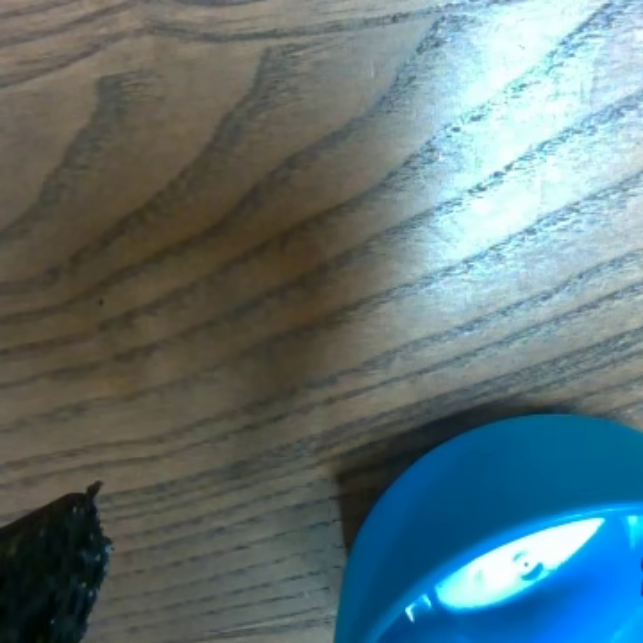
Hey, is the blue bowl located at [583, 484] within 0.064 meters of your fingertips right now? Yes
